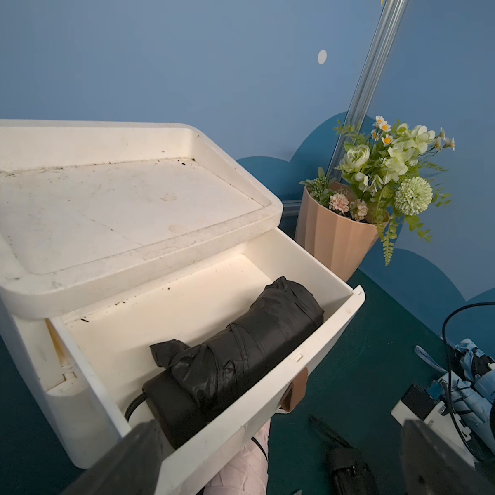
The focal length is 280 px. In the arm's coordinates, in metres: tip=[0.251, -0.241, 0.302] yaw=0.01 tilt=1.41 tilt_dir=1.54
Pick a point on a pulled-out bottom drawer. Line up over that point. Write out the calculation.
Pulled-out bottom drawer: pixel (183, 306)
Where the gripper would land: (247, 488)
Error right in the picture: about -0.072 m
Error up in the picture: about 0.163 m
Picture right, in the arm's axes = (cos(yaw), sin(yaw)) = (cos(0.01), sin(0.01)) = (1.000, 0.010)
Picture up, in the arm's axes = (-sin(yaw), cos(yaw)) = (-0.010, 1.000)
Move = error right * picture right + error up * picture up = -0.072 * (1.000, 0.010) + 0.163 * (-0.010, 1.000) = (-0.074, 0.162) m
Target = tip + move = (0.251, -0.241) + (-0.074, 0.162) = (0.177, -0.079) m
Distance to move = sqrt((-0.074)^2 + 0.162^2) = 0.178 m
Lined up before the move (within 0.02 m)? 0.178 >= 0.02, so no
